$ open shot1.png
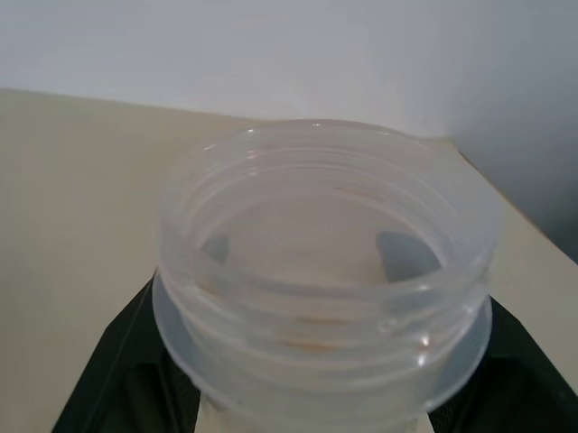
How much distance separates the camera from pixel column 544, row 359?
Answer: Approximately 8.4 centimetres
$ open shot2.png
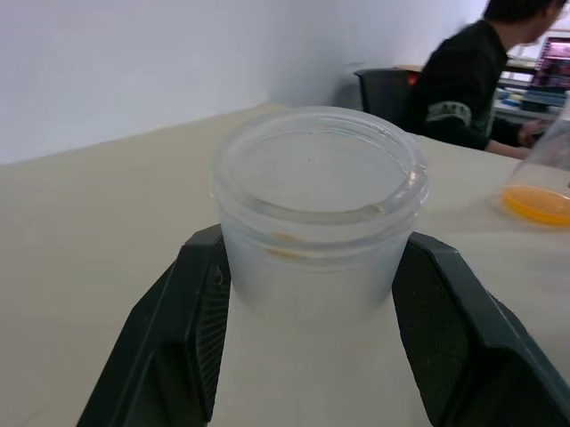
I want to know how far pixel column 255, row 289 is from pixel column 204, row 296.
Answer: Approximately 1.9 centimetres
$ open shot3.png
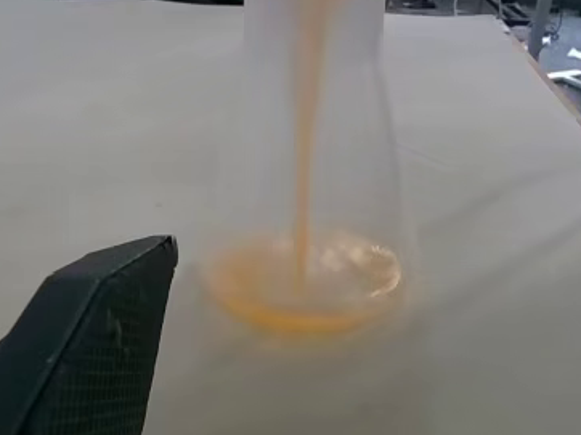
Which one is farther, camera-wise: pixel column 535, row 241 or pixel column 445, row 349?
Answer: Pixel column 535, row 241
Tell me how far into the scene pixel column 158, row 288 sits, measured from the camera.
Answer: Approximately 9.6 centimetres
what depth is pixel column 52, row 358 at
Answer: Approximately 6.4 centimetres
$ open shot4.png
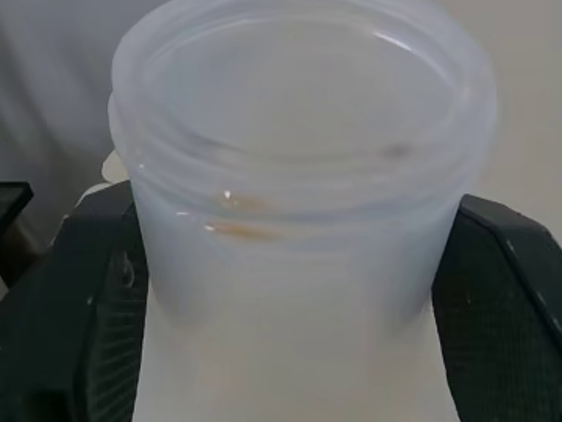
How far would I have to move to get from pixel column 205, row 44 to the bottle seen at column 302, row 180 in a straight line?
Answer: Approximately 3.4 centimetres
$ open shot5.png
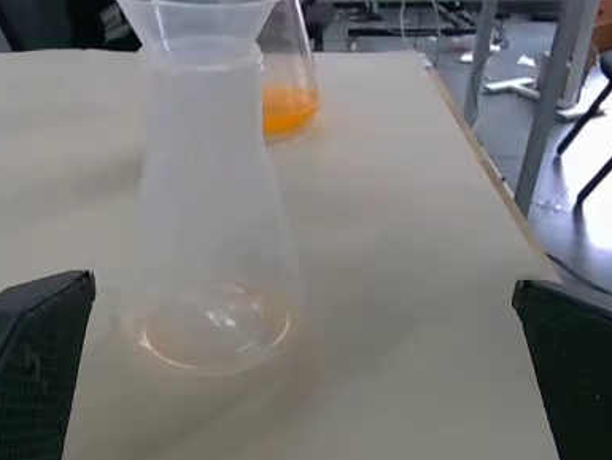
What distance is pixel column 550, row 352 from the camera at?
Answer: Approximately 9.4 centimetres
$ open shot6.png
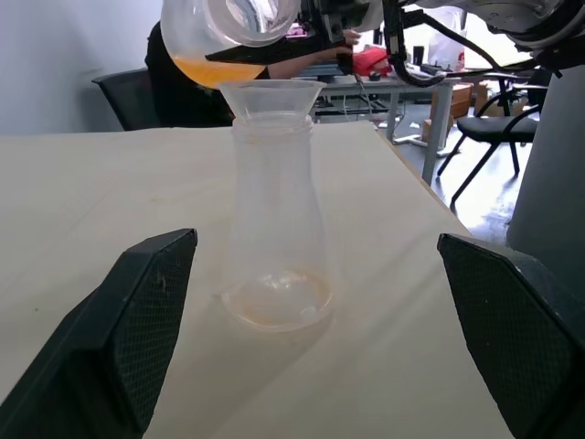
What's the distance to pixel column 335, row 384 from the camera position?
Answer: Approximately 18.9 centimetres
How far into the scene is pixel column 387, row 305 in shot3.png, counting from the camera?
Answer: Approximately 24.8 centimetres
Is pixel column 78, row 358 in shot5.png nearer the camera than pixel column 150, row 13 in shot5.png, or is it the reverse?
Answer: Pixel column 78, row 358 in shot5.png
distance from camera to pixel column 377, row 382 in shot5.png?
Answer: Approximately 24.3 centimetres
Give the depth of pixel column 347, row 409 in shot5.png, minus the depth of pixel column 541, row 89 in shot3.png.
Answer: -27.1 centimetres
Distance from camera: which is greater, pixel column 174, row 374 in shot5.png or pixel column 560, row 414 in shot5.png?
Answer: Pixel column 174, row 374 in shot5.png
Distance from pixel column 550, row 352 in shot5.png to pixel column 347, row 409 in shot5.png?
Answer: Approximately 14.5 centimetres
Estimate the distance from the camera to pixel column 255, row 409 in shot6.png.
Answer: Approximately 17.6 centimetres
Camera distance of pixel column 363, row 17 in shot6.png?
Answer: Approximately 25.4 centimetres
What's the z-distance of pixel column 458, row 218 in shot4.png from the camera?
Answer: Approximately 8.5 centimetres
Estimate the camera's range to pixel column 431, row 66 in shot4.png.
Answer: Approximately 8.7 centimetres
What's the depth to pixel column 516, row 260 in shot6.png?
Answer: Approximately 7.3 centimetres
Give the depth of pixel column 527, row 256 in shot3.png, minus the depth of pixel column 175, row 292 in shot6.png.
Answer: 20.0 centimetres
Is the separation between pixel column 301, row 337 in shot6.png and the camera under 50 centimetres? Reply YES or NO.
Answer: YES
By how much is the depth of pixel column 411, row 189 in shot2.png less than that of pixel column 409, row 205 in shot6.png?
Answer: 31.6 centimetres
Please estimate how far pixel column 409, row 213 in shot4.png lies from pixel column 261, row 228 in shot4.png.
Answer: Approximately 1.7 centimetres
